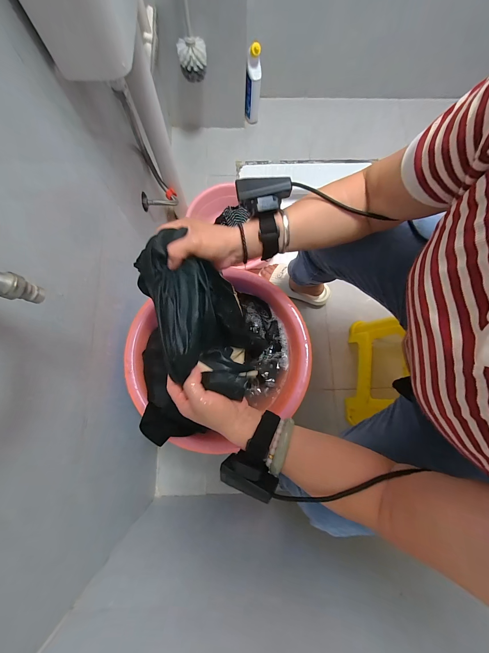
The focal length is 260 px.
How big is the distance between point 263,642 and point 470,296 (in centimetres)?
45.1

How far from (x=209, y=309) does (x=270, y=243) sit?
0.122 meters

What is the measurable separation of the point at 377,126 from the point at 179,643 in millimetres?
1571

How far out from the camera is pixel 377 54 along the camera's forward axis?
87.9cm

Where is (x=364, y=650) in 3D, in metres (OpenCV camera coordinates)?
(0.138, 0.372, 0.294)

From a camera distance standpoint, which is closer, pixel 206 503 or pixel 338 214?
pixel 338 214

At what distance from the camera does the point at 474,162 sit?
19.4cm

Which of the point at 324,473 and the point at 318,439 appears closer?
the point at 324,473

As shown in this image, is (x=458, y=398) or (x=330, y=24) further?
(x=330, y=24)

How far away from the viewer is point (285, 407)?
48.0 centimetres

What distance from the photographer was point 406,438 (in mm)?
372

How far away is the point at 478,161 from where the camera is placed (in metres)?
0.192

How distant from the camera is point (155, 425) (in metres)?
0.443

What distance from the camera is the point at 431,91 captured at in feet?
3.340

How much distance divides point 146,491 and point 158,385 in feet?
1.309

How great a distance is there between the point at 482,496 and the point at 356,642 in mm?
264

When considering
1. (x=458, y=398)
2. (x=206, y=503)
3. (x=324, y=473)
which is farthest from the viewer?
(x=206, y=503)

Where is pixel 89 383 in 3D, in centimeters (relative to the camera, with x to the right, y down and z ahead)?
(-25.9, 9.6, 42.7)

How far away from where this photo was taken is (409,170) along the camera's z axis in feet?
0.850

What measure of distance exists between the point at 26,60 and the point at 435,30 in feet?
4.000

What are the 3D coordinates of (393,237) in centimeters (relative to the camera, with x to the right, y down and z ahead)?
(22.2, -13.3, 38.0)

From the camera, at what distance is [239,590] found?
386 mm

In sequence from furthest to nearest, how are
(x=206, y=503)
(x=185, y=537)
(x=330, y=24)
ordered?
(x=330, y=24)
(x=206, y=503)
(x=185, y=537)
